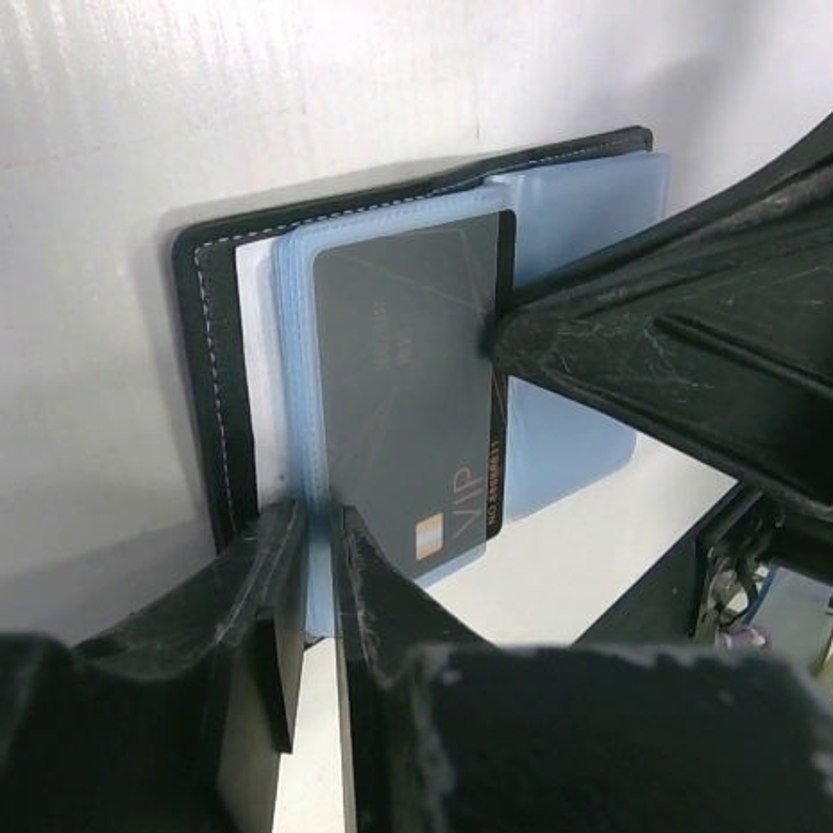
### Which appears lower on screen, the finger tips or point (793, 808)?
Point (793, 808).

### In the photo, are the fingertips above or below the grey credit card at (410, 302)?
Below.

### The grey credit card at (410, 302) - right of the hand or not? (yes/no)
Yes.

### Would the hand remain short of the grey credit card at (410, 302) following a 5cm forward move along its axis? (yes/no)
No.

